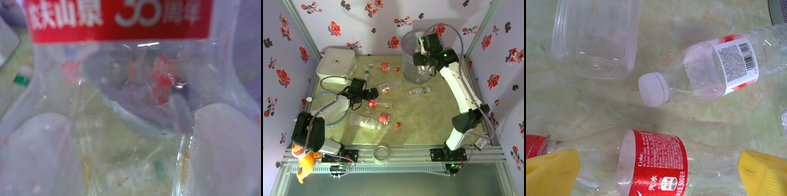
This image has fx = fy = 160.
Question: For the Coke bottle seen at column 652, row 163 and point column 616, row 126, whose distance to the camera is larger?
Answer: Point column 616, row 126

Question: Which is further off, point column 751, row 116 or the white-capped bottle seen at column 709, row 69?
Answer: Point column 751, row 116

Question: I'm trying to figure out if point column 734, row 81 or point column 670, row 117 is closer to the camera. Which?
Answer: Point column 734, row 81

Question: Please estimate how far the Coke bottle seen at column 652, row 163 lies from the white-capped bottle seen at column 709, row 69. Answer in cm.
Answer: ~9.8 cm

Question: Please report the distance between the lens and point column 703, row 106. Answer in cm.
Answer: ~21.2 cm

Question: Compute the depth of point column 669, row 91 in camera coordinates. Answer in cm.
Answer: ~14.9 cm

